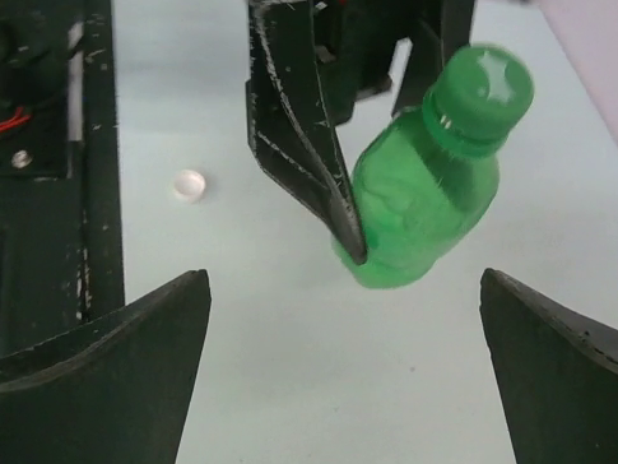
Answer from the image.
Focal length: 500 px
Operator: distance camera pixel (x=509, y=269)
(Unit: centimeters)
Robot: 55.7 centimeters
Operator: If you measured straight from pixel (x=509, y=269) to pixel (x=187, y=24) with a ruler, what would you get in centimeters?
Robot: 47.8 centimeters
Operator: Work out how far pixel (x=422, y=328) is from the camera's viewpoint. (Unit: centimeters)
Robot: 49.3 centimeters
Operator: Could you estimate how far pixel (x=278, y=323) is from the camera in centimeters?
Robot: 45.8 centimeters
